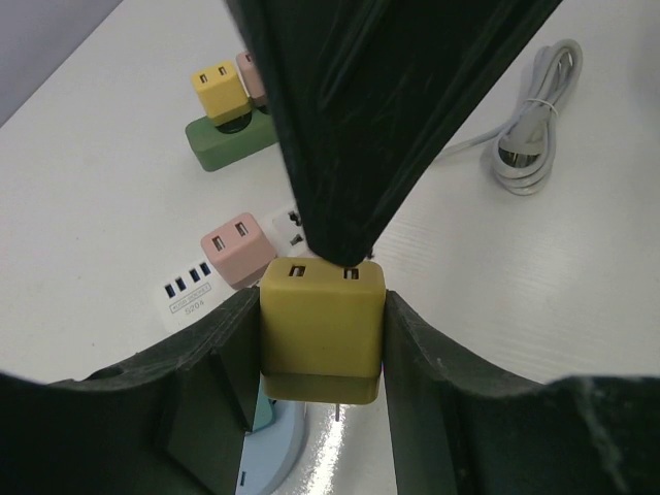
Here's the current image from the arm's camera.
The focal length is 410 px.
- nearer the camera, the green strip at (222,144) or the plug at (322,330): The plug.
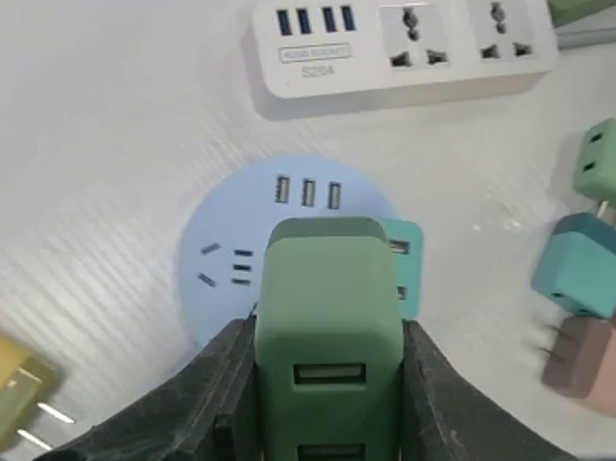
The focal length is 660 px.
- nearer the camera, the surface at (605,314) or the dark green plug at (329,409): The dark green plug at (329,409).
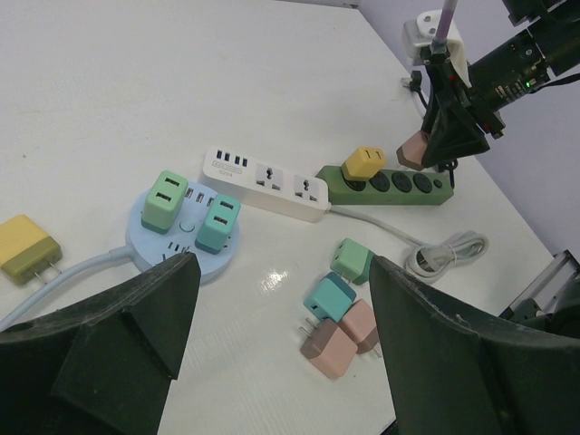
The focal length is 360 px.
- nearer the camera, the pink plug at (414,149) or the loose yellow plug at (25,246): The loose yellow plug.
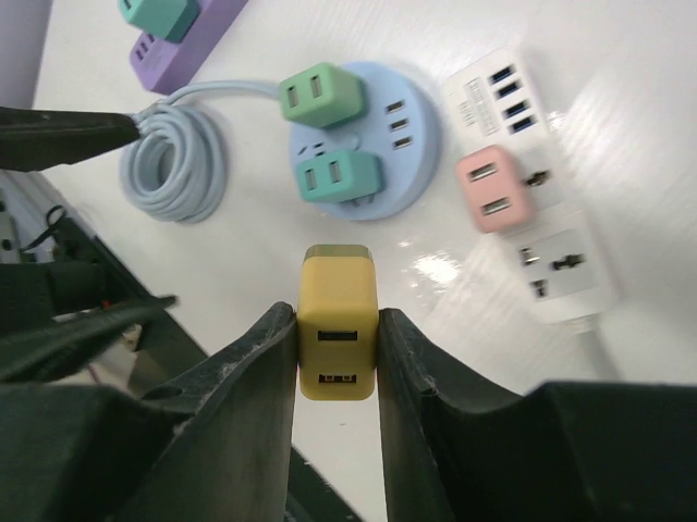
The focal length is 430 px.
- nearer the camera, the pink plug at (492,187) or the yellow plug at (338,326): The yellow plug.
